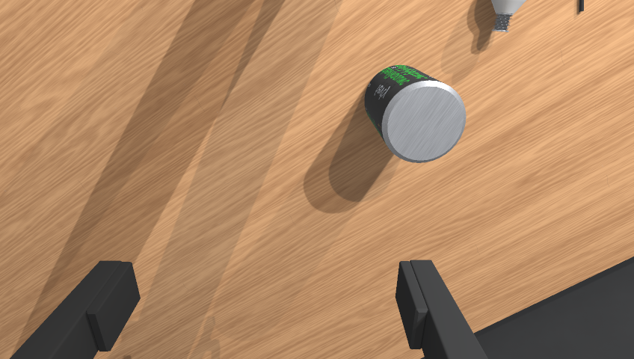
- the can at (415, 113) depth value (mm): 326
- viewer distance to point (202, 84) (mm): 417
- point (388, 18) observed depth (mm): 397
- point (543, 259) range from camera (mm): 529
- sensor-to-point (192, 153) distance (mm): 448
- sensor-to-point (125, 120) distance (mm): 429
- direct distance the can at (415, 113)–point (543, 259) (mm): 350
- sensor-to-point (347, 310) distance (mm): 553
